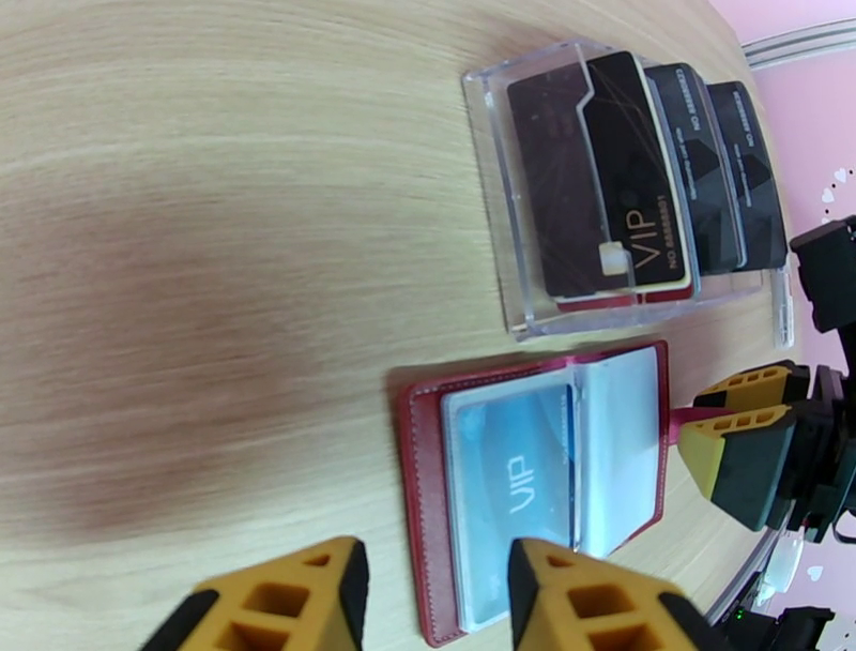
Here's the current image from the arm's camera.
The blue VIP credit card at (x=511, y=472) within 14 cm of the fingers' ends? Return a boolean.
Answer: true
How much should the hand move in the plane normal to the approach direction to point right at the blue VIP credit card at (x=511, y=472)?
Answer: right: 2.5 cm, then down: 2.8 cm
